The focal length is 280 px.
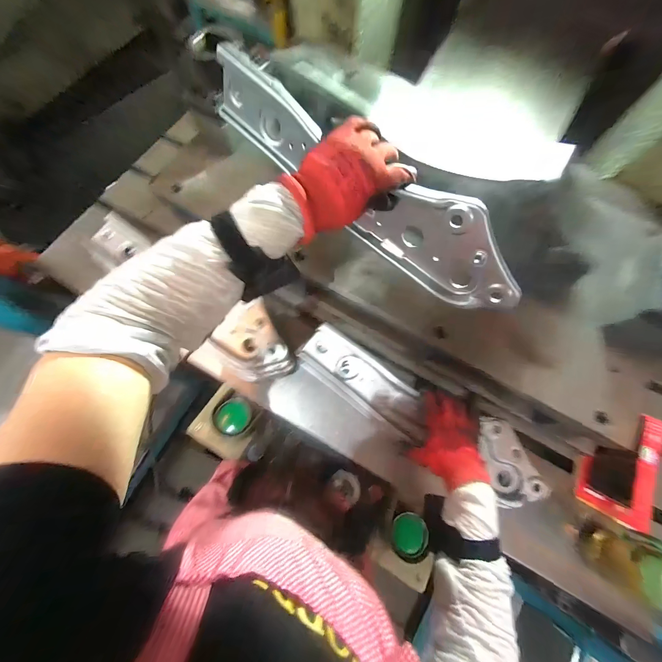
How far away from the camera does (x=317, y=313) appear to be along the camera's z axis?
54.4 cm

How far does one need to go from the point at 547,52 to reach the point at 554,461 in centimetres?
106.4

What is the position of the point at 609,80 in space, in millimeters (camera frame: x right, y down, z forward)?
(717, -644, 727)

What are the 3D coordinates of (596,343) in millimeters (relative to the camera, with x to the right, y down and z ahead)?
(410, 19, 436)

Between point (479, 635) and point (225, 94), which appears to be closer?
point (479, 635)

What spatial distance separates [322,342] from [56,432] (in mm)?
368

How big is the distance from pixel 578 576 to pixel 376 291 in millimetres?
566

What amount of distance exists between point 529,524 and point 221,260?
27.48 inches

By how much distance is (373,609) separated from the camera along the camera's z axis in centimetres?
23.3

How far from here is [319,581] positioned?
22.5 centimetres

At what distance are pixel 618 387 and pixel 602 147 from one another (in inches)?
27.03

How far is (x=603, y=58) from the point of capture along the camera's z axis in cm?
71.2

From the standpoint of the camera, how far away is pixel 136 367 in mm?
232

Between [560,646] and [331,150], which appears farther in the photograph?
[560,646]

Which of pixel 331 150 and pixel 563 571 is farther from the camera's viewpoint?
pixel 563 571

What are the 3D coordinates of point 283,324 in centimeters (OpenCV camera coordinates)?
(-9.5, -1.3, 56.1)

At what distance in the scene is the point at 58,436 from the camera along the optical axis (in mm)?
182

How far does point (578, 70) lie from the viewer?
75.9 centimetres

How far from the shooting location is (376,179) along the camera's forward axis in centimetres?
25.8

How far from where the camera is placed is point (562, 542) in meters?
0.48

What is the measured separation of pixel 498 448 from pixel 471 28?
1160 millimetres

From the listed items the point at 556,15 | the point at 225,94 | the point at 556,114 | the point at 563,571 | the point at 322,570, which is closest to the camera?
the point at 322,570

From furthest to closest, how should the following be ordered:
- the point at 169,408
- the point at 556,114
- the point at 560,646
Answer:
1. the point at 169,408
2. the point at 556,114
3. the point at 560,646
